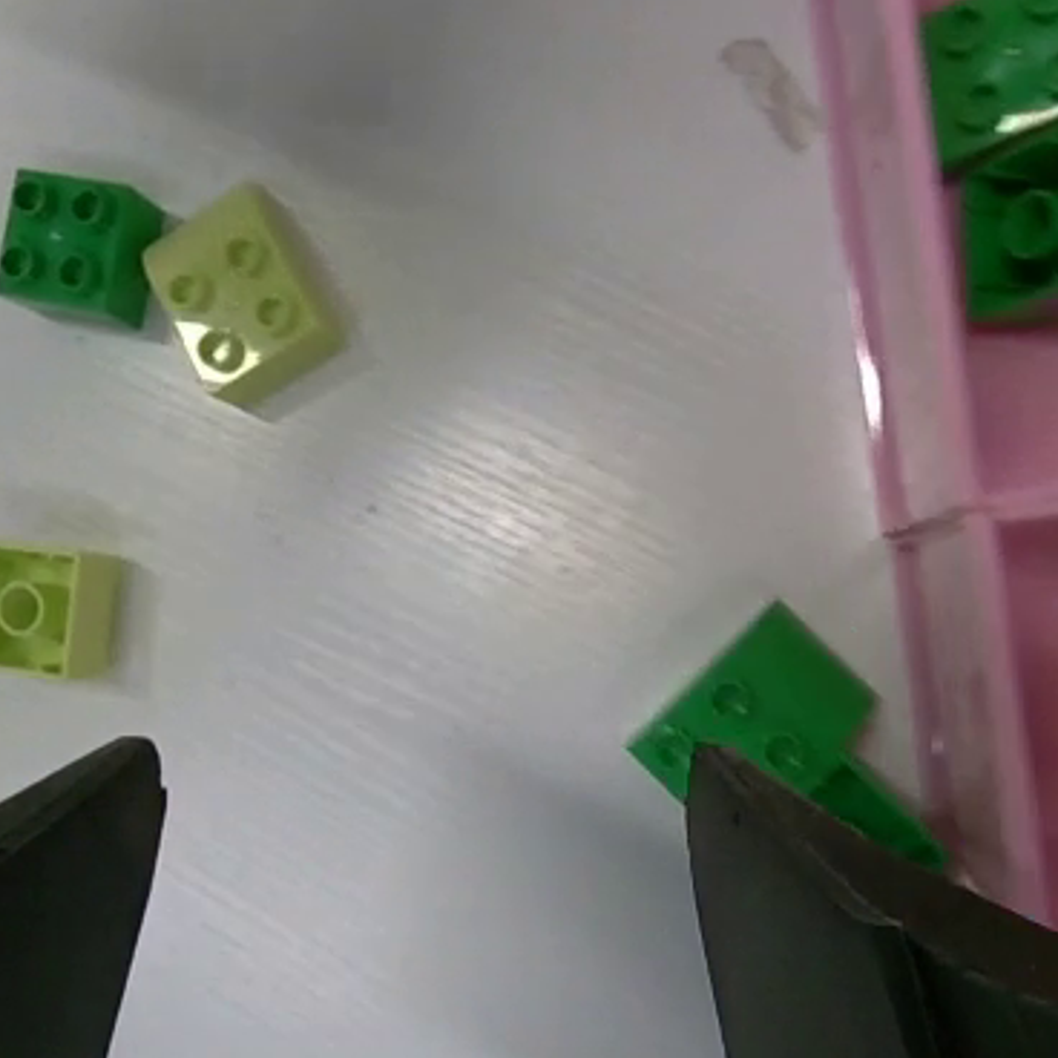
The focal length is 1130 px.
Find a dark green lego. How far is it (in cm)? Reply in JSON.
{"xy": [76, 237], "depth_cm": 27.3}
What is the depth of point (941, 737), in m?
0.252
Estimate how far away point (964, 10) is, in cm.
22.9
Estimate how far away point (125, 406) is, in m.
0.291
